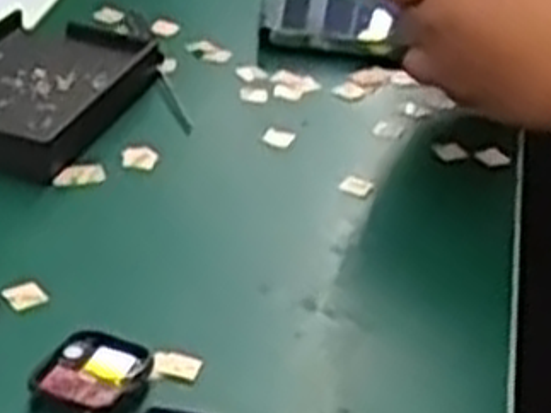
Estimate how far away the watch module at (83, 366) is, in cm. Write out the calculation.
Endpoints: (33, 374), (150, 374)
Actual span ≈ 4.6 cm
Apparent span = 150 - 33 = 117 px
Focal length ≈ 1300 px
Depth = focal length · actual span / apparent span = 1300 · 4.6 / 117 = 51.1 cm
